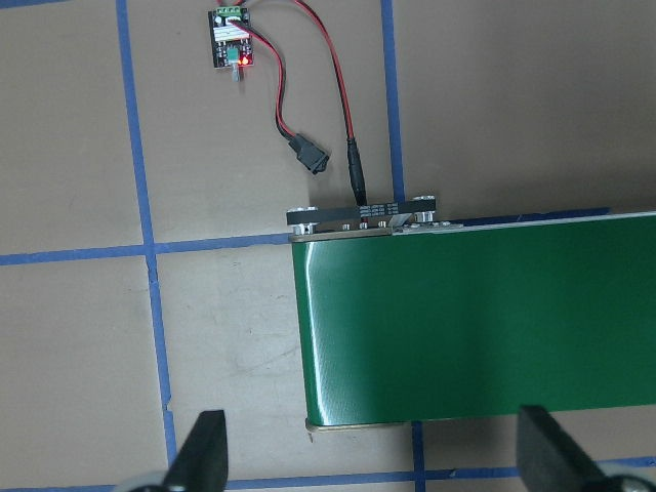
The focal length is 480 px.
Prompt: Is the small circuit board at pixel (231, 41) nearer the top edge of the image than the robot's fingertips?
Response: Yes.

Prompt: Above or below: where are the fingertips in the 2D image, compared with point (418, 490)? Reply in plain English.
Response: The fingertips appear above point (418, 490) in the 2D image.

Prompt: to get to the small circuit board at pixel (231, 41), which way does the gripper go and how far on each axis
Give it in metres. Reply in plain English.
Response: To land the fingertips on the small circuit board, translate the gripper 0.103m to the left, 0.210m up and 0.286m forward.

